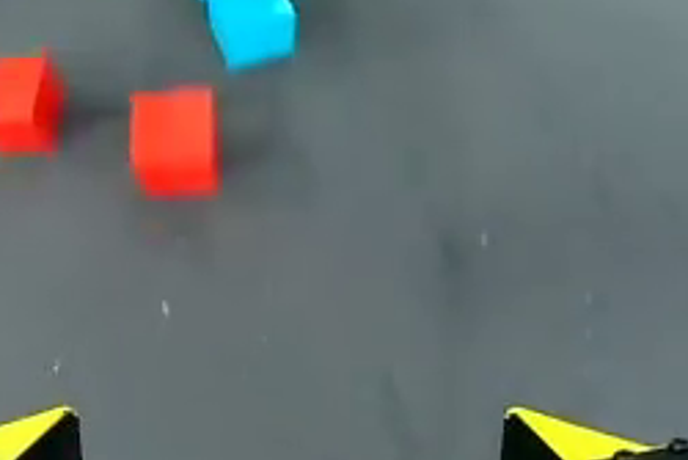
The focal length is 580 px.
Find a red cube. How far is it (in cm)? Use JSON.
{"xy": [174, 152], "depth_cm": 20.2}
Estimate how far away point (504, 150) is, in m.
0.24
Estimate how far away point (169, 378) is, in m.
0.20
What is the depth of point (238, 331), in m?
0.21
